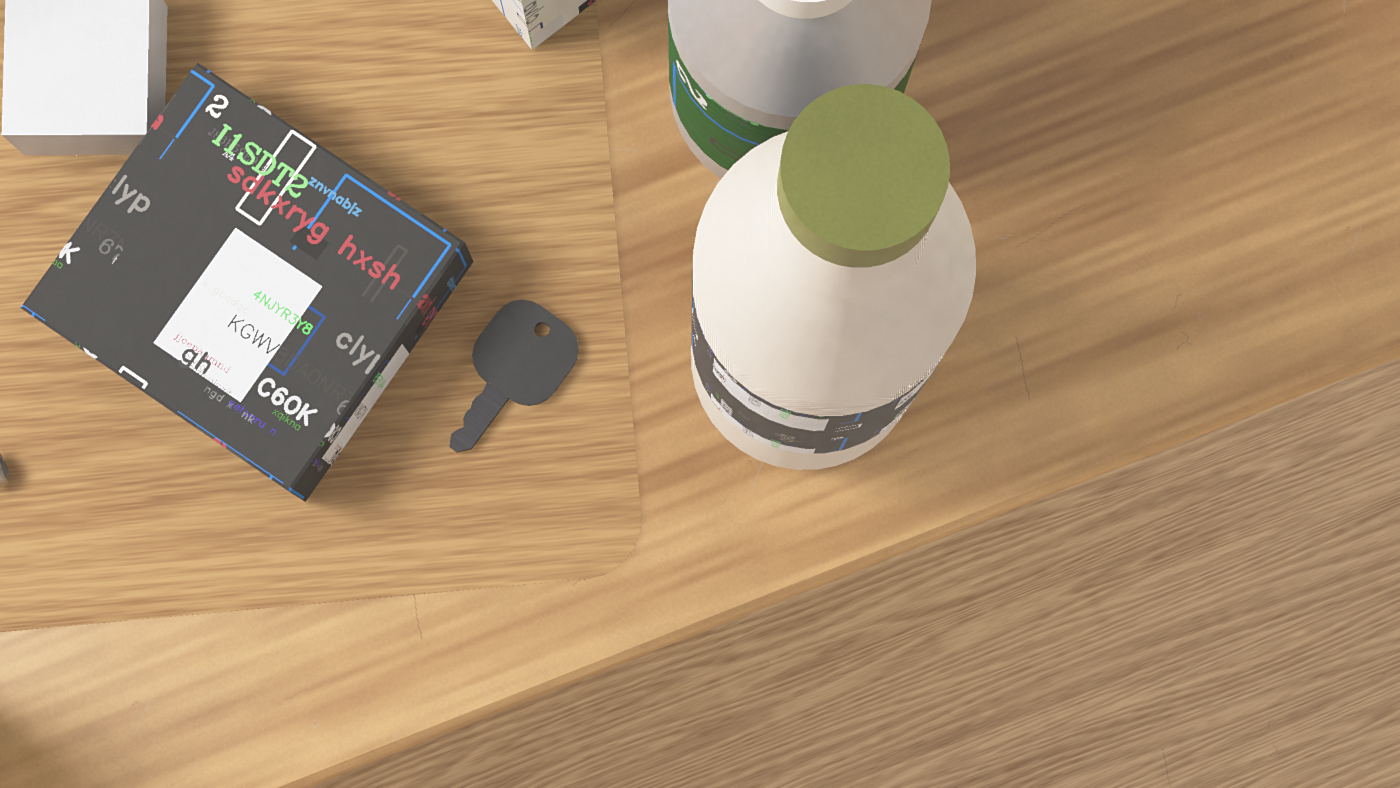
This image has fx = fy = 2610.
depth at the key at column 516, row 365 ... 68.5 cm
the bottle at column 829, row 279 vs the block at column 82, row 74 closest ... the bottle
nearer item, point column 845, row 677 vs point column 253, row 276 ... point column 253, row 276
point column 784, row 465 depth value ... 68.0 cm
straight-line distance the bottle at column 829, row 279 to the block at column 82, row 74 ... 26.6 cm
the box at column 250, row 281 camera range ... 66.2 cm
